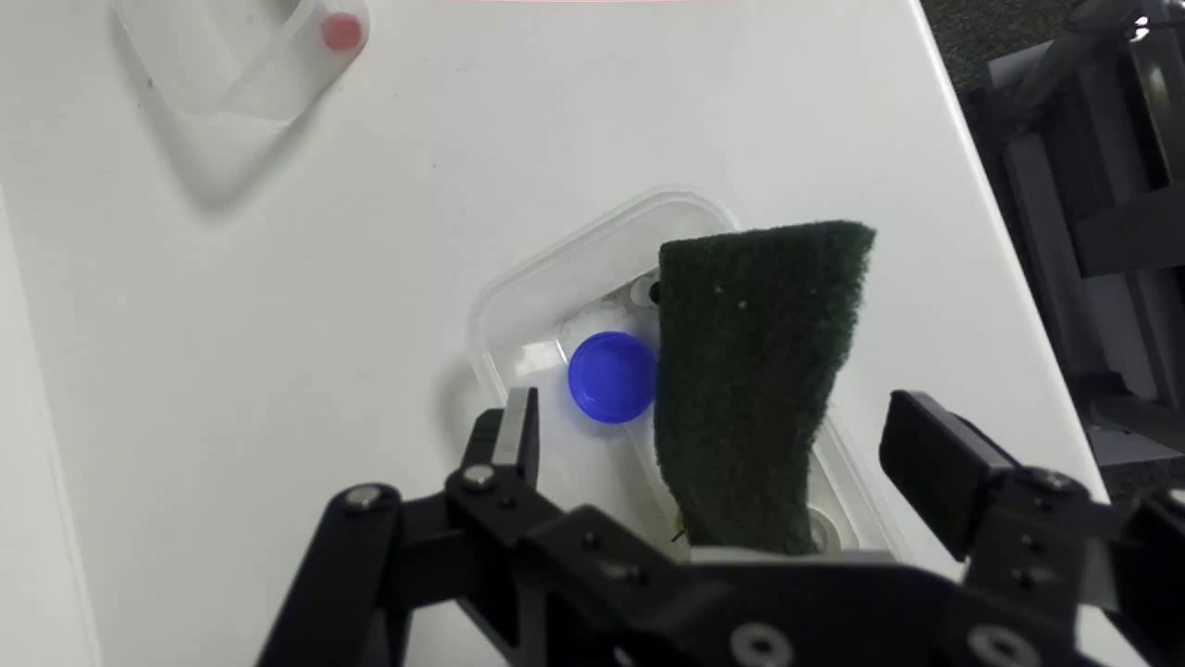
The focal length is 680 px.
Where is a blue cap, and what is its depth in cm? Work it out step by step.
Position in the image: (611, 367)
Endpoints: (609, 422), (613, 332)
Size in pixels = sqrt((613 - 609)^2 + (422 - 332)^2) = 90 px
Actual size: about 4.0 cm
Distance = focal length * actual size / size in pixels = 680 * 4.0 / 90 = 30.2 cm
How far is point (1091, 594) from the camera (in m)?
0.087
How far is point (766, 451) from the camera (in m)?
0.185
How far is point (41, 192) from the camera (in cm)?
47.9
